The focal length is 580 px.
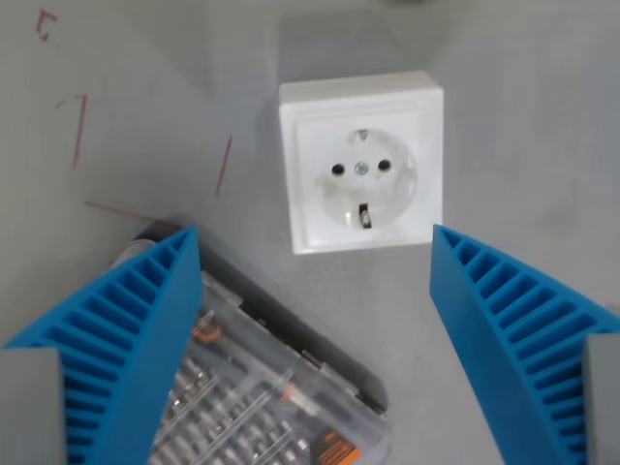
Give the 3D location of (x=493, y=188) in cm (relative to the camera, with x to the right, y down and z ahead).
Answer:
(8.6, -2.4, 27.9)

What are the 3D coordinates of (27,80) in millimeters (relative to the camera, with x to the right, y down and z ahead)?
(-123, -68, 254)

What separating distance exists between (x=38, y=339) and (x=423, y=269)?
221 millimetres

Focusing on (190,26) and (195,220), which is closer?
(190,26)

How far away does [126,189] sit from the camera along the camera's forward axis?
27.5 centimetres

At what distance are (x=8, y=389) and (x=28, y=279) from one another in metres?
0.222

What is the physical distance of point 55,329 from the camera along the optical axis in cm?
10.3

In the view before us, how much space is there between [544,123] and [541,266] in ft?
0.241

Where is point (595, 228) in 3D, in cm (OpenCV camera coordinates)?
(13.8, -0.5, 28.9)

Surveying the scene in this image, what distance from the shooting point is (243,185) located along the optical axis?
0.276 meters

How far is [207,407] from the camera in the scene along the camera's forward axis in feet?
0.991

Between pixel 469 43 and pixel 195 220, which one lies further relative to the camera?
pixel 195 220

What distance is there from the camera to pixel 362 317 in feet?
1.003

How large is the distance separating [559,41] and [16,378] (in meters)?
0.245

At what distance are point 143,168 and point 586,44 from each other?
0.665 feet

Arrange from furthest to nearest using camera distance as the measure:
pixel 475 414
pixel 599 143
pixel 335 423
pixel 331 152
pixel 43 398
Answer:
pixel 475 414 → pixel 335 423 → pixel 599 143 → pixel 331 152 → pixel 43 398

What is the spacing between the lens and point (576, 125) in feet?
0.879

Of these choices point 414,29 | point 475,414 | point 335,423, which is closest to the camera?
point 414,29

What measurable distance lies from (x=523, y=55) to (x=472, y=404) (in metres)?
0.188

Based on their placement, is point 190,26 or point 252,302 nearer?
point 190,26

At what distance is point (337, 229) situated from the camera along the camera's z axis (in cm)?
23.2

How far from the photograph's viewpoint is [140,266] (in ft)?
0.427

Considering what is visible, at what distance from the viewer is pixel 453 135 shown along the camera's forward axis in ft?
0.880
